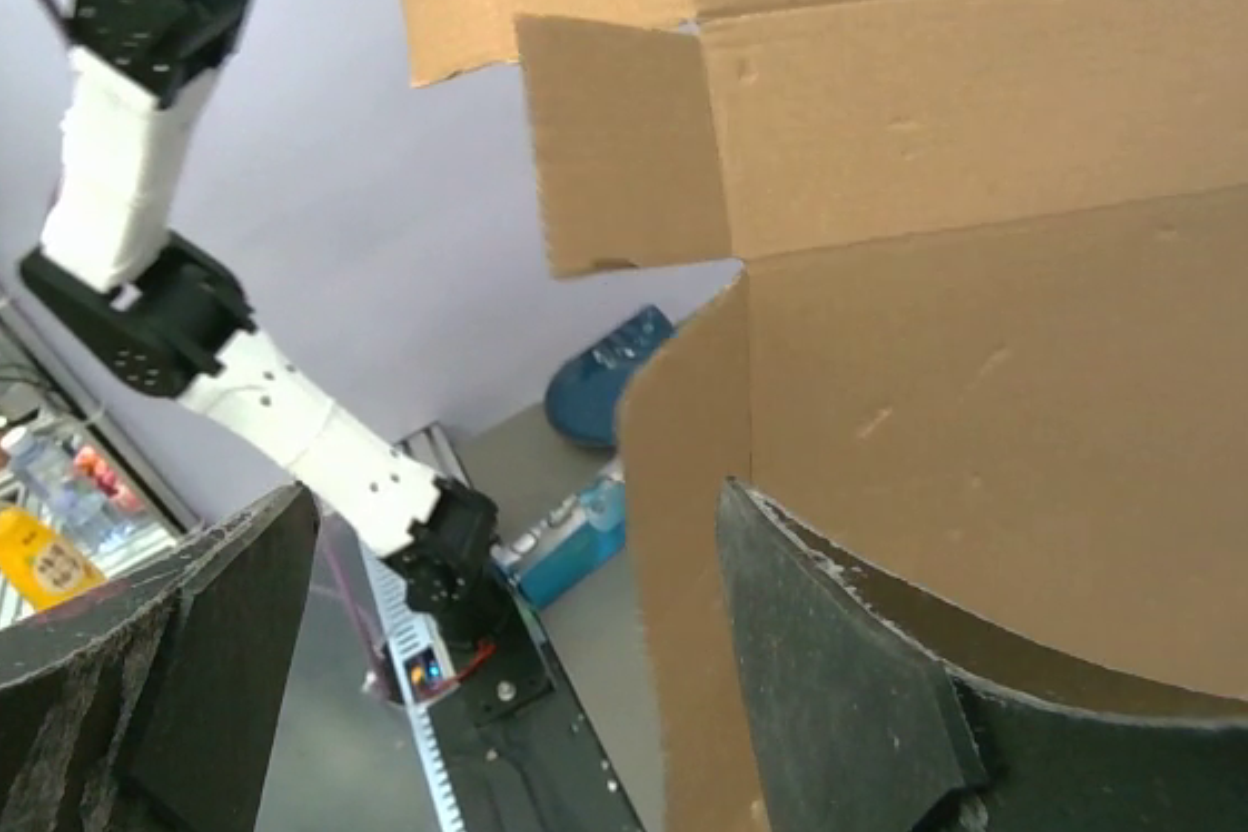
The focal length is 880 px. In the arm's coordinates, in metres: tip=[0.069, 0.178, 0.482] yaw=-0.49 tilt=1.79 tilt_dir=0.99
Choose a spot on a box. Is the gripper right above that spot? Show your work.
Box: pixel (928, 78)
Spot straight below the gripper: below the picture
Error right in the picture ≈ 0.107 m
Error up in the picture ≈ 0.101 m
Picture right, in the arm's axes = (cos(yaw), sin(yaw)) = (cos(-0.49), sin(-0.49)) = (0.882, -0.471)
Picture up, in the arm's axes = (-sin(yaw), cos(yaw)) = (0.471, 0.882)
Move = error right * picture right + error up * picture up = 0.107 * (0.882, -0.471) + 0.101 * (0.471, 0.882) = (0.142, 0.039) m
Target = tip + move = (0.069, 0.178) + (0.142, 0.039) = (0.211, 0.217) m
Length of the move = sqrt(0.142^2 + 0.039^2) = 0.147 m
Lined up (within 0.02 m)? 0.147 >= 0.02, so no
